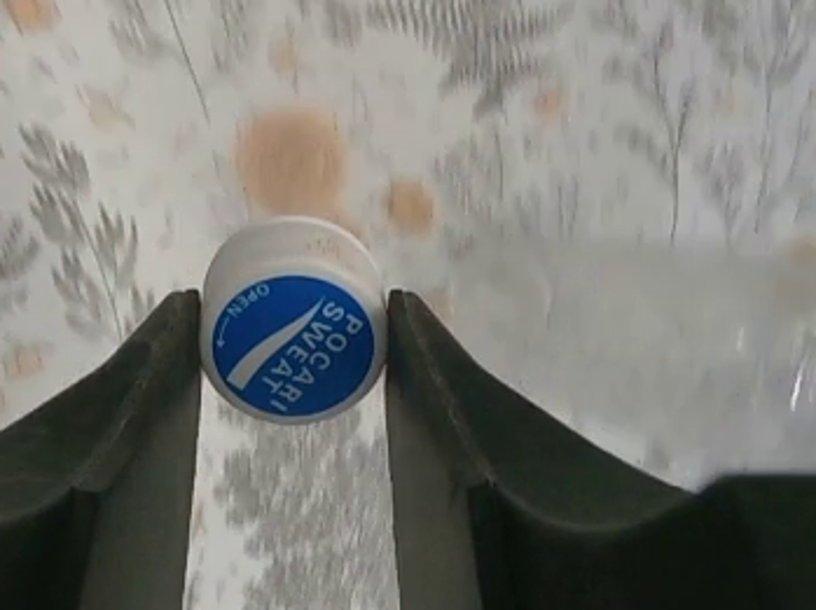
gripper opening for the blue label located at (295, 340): 2.4 cm
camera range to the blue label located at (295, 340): 13.8 cm
